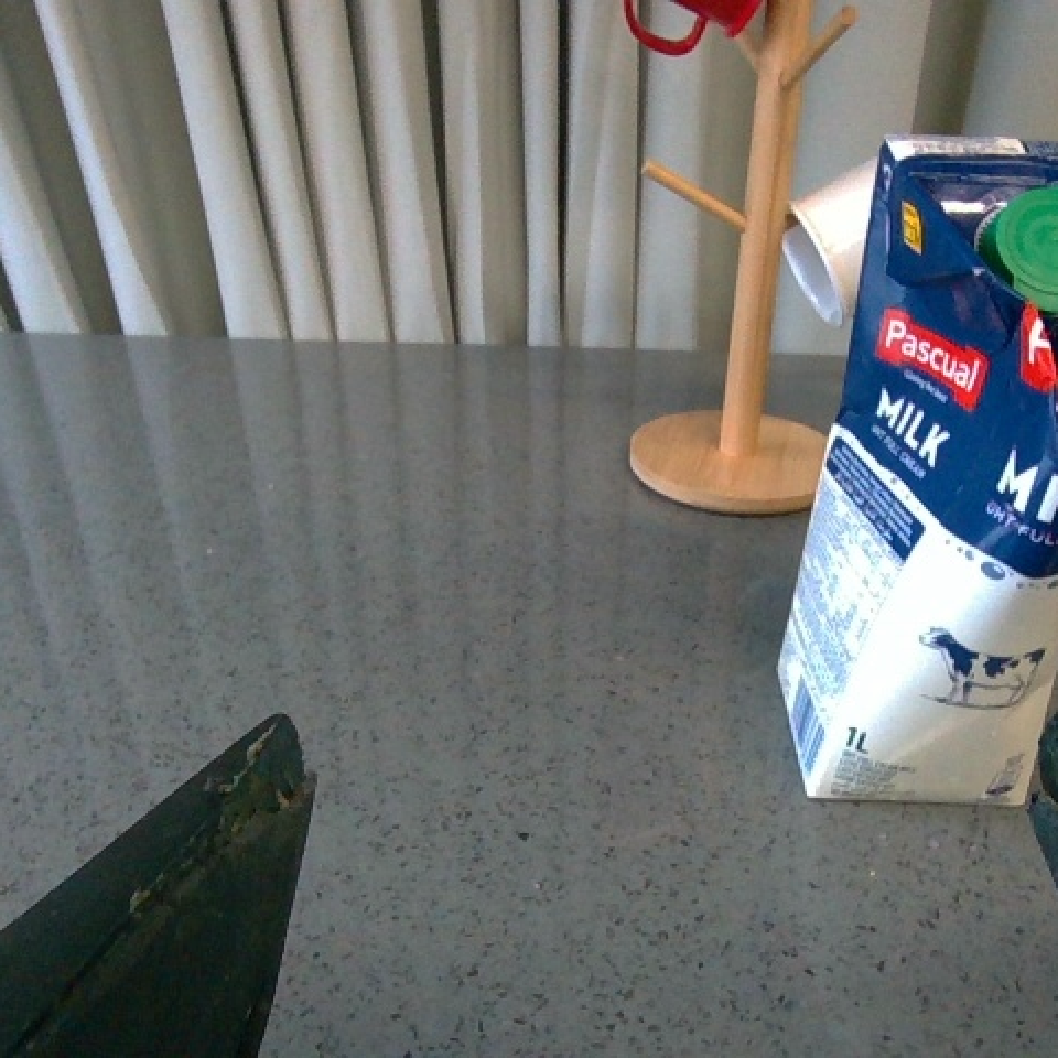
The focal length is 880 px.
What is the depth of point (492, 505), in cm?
48.7
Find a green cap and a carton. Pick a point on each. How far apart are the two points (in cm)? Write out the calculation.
Green cap: at (1050, 247), depth ≈ 21.6 cm
Carton: at (918, 662), depth ≈ 25.2 cm
Gap across the image ≈ 10.9 cm
Depth gap = 25.2 − 21.6 = 3.6 cm
Straight-line distance = √(gap across the image² + depth gap²) = √(10.9² + 3.6²) = 11.5 cm
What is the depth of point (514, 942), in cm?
24.8
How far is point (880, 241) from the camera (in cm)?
25.4
